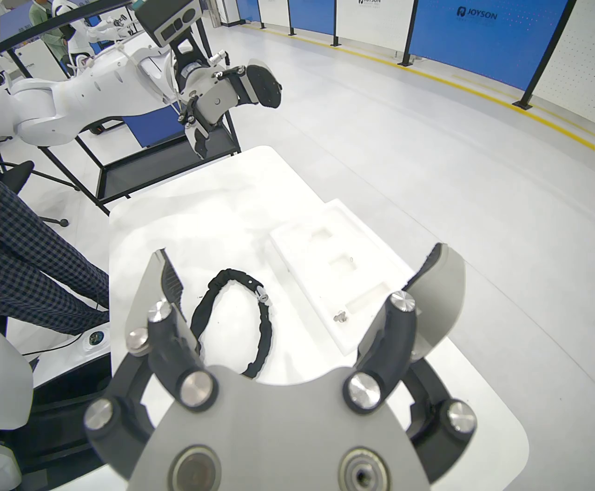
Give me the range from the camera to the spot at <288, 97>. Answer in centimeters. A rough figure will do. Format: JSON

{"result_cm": 232}

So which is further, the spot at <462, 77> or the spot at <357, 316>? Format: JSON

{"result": "spot at <462, 77>"}

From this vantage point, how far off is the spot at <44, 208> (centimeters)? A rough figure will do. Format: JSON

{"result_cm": 143}

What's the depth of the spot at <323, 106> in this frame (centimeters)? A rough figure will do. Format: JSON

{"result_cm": 215}

